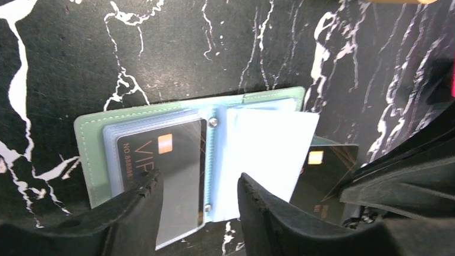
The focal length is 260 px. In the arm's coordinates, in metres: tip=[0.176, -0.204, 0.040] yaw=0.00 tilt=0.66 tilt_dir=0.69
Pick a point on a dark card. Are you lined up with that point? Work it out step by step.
Dark card: at (166, 148)
Spot straight below the gripper: (189, 165)
Offset right in the picture: about -0.014 m
Offset up in the picture: about 0.016 m
Picture right, in the arm's axes = (cos(yaw), sin(yaw)) = (cos(0.00), sin(0.00)) = (1.000, 0.000)
Picture up, in the arm's axes = (-sin(yaw), cos(yaw)) = (0.000, 1.000)
Move = offset right * picture right + offset up * picture up = -0.014 * (1.000, 0.000) + 0.016 * (0.000, 1.000) = (-0.014, 0.016) m
Target = tip + move = (0.176, -0.204) + (-0.014, 0.016) = (0.162, -0.188) m
Length of the move = sqrt((-0.014)^2 + 0.016^2) = 0.021 m
Lined up (within 0.02 m)? 0.021 >= 0.02, so no
